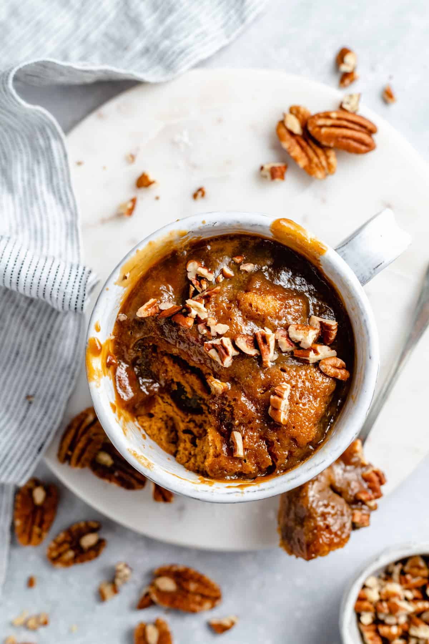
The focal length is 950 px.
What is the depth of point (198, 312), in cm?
28.7
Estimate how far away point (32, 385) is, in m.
0.364
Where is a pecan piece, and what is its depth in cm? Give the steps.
Pixel: (184, 589)
Edge pixels: (152, 582), (220, 598)
Size in pixels = √((220 − 152)² + (598 − 582)²) = 70 px
Real size ≈ 2.9 cm
Distance = focal length × real size / size in pixels = 950 × 2.9 / 70 = 39.4 cm
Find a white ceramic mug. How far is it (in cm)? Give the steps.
Pixel: (357, 307)
Edge pixels: (128, 459), (395, 225)
Size in pixels = √((395 − 128)² + (459 − 225)²) = 355 px
Real size ≈ 10.9 cm
Distance = focal length × real size / size in pixels = 950 × 10.9 / 355 = 29.2 cm
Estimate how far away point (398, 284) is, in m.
0.348
